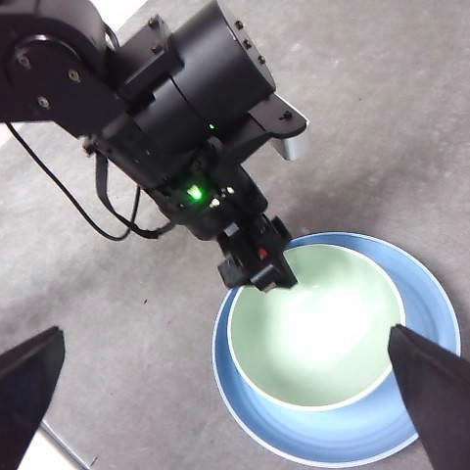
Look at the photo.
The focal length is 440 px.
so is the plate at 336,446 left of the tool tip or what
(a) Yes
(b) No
b

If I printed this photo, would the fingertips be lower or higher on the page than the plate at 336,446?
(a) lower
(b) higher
b

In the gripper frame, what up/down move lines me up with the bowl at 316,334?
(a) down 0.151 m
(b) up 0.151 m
a

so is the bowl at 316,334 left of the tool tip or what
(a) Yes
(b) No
b

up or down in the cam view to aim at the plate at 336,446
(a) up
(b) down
b

